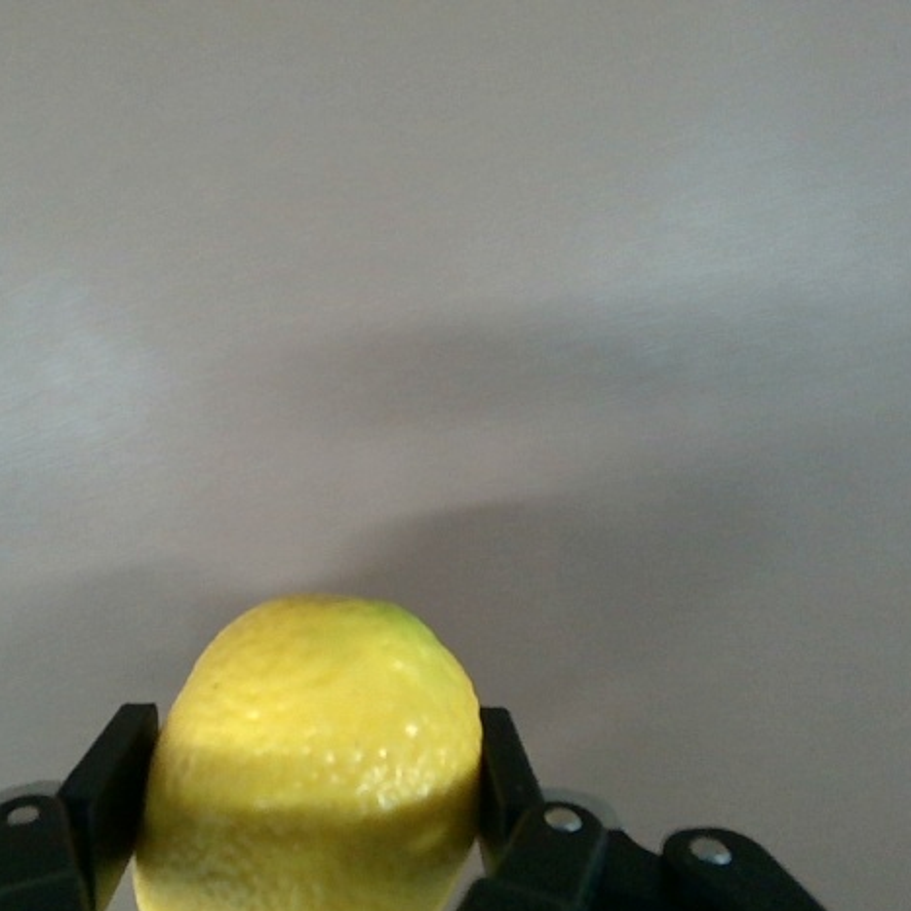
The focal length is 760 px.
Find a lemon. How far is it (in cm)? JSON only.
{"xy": [318, 755], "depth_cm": 12.4}
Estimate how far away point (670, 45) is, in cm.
22.7
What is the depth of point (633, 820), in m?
0.255
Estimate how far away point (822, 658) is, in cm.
25.4
